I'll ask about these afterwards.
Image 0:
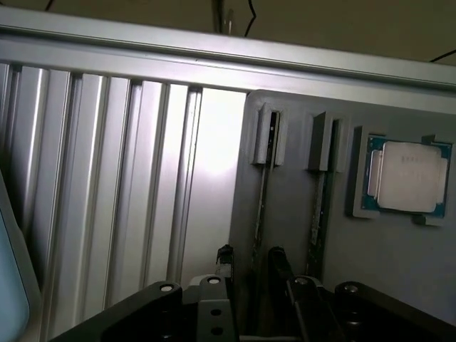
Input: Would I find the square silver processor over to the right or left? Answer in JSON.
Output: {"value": "right"}
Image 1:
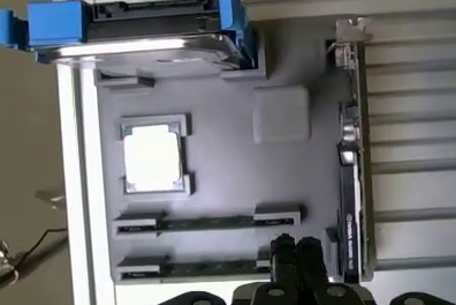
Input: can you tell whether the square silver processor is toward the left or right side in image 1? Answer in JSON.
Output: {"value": "left"}
